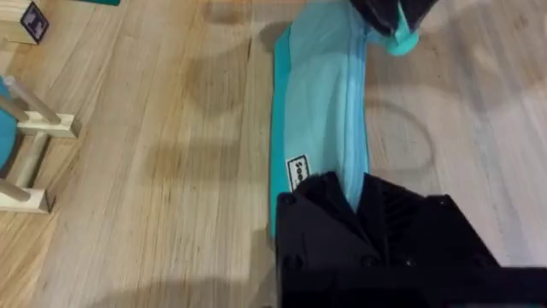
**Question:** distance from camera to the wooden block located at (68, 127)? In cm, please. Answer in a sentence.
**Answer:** The wooden block located at (68, 127) has a depth from the camera of 26.0 cm.

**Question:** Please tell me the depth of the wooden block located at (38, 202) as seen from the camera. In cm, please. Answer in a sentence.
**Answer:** Relative to the camera, the wooden block located at (38, 202) sits at a depth of 23.1 cm.

